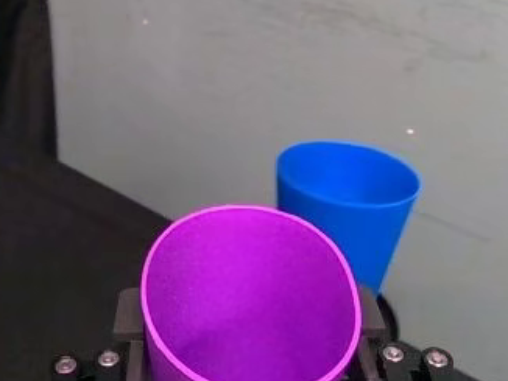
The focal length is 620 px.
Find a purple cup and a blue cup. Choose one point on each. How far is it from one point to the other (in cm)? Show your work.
Purple cup: pixel (251, 304), depth ≈ 17.5 cm
Blue cup: pixel (376, 192), depth ≈ 29.8 cm
Difference across the image ≈ 7.3 cm
Depth difference = 29.8 - 17.5 = 12.3 cm
Distance = √(difference across the image² + depth difference²) = √(7.3² + 12.3²) = 14.3 cm
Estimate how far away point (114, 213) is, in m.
0.548
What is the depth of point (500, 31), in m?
0.578
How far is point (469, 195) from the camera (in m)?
0.642
